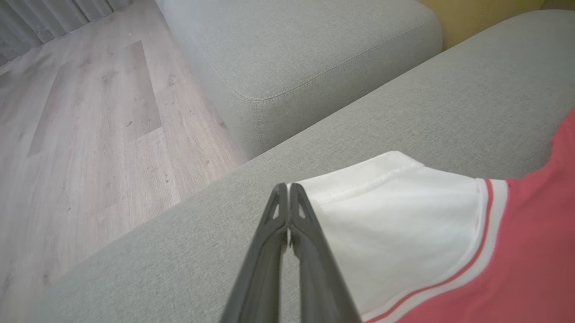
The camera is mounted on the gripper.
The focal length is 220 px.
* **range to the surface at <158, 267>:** 228 mm.
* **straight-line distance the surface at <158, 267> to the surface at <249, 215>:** 110 mm.
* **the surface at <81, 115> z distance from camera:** 1181 mm.
